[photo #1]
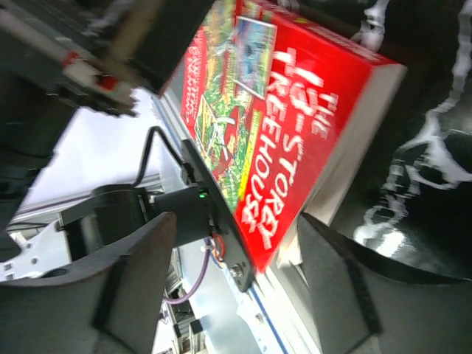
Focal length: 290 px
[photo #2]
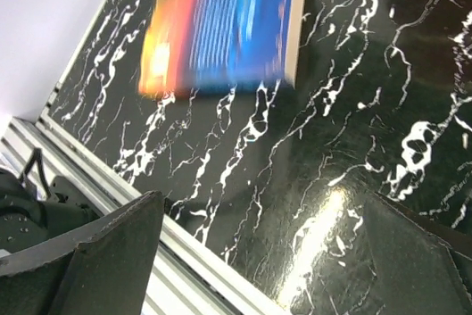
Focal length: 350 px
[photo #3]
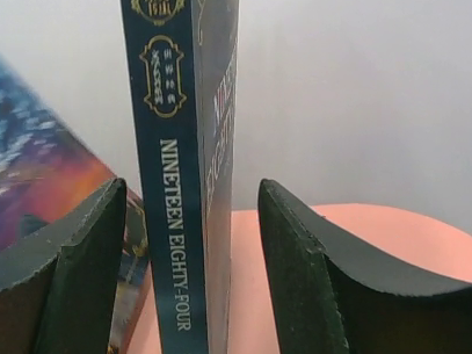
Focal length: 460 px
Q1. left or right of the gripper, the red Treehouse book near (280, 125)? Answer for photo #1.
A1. Right

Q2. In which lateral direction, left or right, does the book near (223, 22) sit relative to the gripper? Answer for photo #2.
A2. Left

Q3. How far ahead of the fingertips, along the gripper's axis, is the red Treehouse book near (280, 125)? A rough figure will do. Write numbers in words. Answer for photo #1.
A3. Four centimetres

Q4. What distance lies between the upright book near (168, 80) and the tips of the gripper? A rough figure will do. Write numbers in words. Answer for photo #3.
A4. Six centimetres

